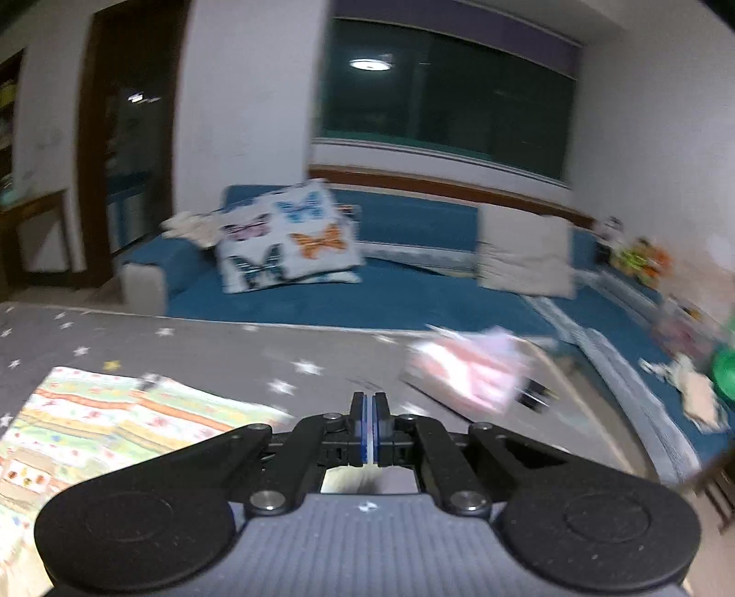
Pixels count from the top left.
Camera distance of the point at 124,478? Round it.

5 cm

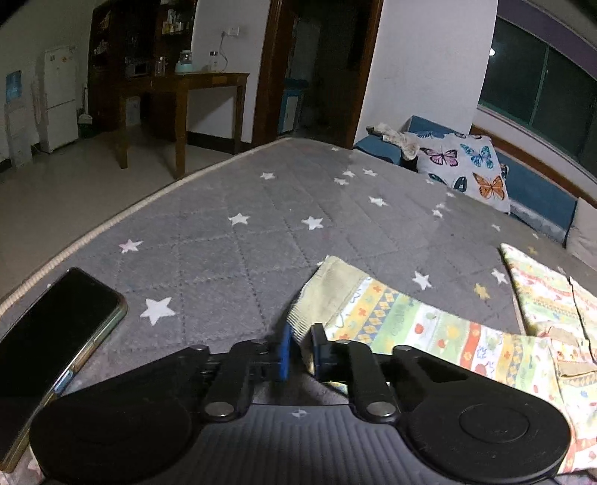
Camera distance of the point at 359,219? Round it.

32 cm

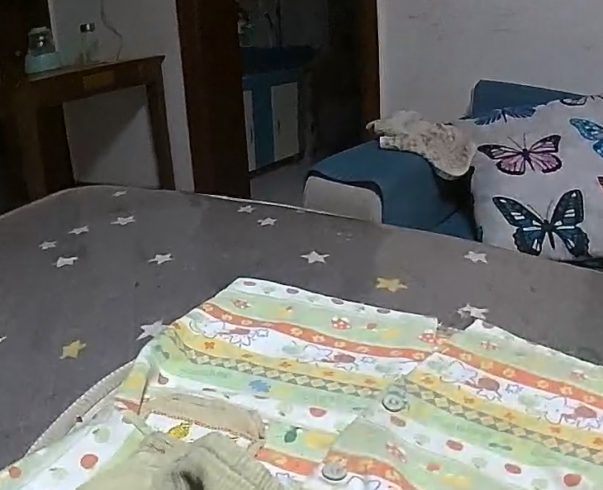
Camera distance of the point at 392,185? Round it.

136 cm

